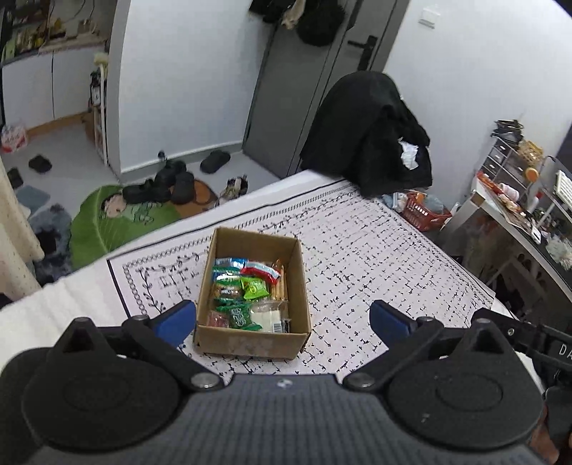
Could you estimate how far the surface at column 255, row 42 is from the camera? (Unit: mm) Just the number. 1230
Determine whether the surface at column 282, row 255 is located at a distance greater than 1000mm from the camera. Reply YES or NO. NO
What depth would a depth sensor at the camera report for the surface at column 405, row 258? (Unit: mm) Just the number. 638
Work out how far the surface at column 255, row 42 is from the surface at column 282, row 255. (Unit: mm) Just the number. 1400
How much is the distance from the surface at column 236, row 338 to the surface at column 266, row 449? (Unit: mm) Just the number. 293
